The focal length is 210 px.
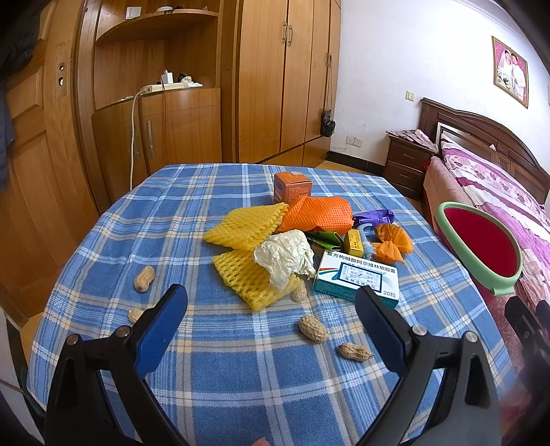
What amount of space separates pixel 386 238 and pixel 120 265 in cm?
34.3

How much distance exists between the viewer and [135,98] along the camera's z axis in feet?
1.715

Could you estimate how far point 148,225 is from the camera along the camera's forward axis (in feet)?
0.884

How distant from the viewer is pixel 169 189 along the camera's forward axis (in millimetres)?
359

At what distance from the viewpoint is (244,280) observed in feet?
0.643

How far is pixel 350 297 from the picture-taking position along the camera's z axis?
188 millimetres

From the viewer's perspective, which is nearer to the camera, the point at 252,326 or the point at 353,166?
the point at 252,326

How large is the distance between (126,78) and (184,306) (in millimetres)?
1151

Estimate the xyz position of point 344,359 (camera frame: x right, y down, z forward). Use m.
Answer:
(0.060, 0.110, 0.143)

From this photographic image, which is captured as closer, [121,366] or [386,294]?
[121,366]

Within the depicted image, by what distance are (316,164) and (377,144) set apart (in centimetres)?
71.9

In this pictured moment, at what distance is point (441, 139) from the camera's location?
4.462 feet

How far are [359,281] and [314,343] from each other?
74 mm

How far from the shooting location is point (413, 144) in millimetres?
1430

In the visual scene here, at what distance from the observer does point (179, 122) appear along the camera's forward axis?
2.249 ft

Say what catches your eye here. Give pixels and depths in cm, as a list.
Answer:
- purple wrapper [373, 216]: 28.8 cm
- crumpled white tissue [284, 257]: 17.6 cm
- table [220, 395]: 11.6 cm
- teal-and-white medicine box [358, 280]: 19.0 cm
- small orange box [292, 187]: 29.4 cm

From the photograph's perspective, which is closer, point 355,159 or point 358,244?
point 358,244

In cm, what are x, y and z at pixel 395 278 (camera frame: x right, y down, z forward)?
(13.0, 5.4, 19.1)
